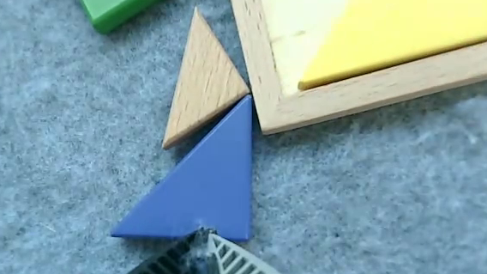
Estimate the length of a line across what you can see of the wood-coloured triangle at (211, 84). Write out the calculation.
Physical size ≈ 2.3 cm
Endpoints: (178, 77), (248, 93)
Size in pixels = √((248 - 178)² + (93 - 77)²) = 72 px
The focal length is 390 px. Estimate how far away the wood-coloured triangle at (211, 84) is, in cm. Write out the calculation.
Depth = focal length · physical size / size in pixels = 390 · 2.3 / 72 = 12.5 cm
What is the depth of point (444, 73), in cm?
11.3
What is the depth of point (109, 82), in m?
0.14
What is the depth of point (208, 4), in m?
0.14
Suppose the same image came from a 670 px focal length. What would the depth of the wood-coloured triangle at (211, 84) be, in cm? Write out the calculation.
Depth = focal length · physical size / size in pixels = 670 · 2.3 / 72 = 21.4 cm
